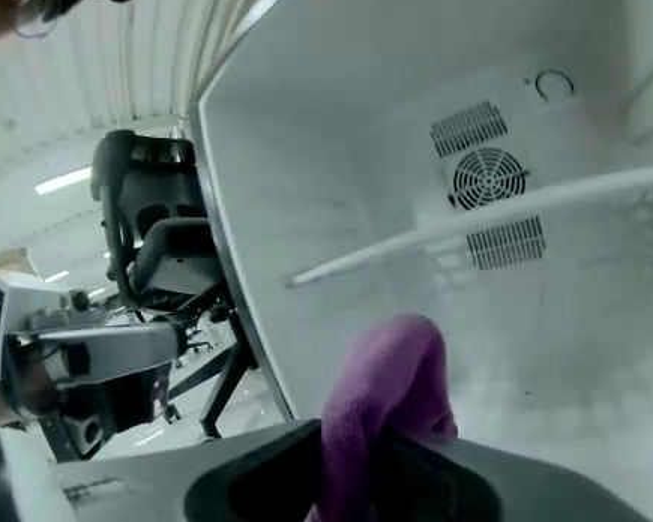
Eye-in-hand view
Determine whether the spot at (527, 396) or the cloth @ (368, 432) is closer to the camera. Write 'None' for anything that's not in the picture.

The cloth @ (368, 432) is the nearer one.

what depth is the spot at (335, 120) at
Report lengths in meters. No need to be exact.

0.30 m or so.

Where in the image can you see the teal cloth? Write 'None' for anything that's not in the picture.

None

